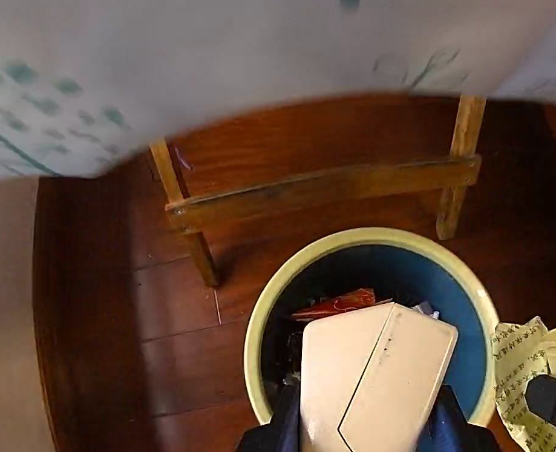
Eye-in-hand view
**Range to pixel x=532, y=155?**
627 mm

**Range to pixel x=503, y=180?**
609 mm

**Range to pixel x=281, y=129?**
681 mm

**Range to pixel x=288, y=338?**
398 mm

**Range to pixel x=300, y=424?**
97 mm

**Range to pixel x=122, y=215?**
647 mm

